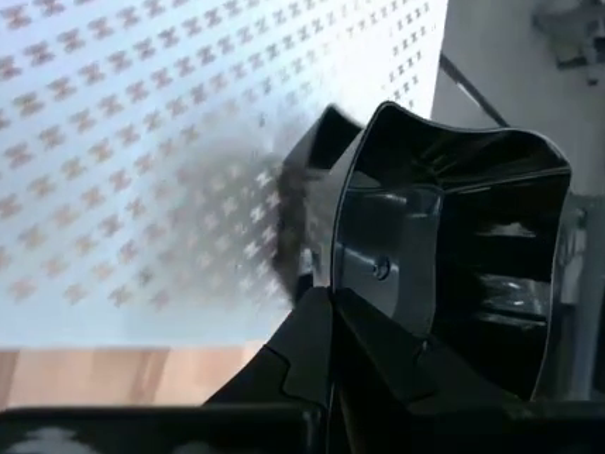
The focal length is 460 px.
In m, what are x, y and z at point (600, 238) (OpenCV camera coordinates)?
(1.615, 0.065, 2.498)

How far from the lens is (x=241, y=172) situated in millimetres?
198

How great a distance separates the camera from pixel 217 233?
191 millimetres

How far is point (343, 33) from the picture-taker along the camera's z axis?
238 mm

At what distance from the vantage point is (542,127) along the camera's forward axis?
3057mm

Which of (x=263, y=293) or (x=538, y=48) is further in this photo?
(x=538, y=48)

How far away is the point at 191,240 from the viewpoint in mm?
182

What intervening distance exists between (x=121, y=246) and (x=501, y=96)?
2808 mm

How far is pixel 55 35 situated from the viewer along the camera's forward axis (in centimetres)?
14.3

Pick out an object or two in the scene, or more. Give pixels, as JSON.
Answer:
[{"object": "black container", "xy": [454, 251]}]

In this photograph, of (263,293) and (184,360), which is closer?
(263,293)

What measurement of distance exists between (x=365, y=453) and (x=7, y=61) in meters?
0.14

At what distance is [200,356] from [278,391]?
13.06 inches

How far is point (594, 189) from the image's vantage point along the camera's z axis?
4011 millimetres

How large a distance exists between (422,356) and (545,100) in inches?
137.47

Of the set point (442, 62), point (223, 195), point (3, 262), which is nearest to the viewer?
point (3, 262)

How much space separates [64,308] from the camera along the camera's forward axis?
0.489 feet

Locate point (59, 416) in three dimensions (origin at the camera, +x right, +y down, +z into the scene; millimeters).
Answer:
(-18, 14, 34)
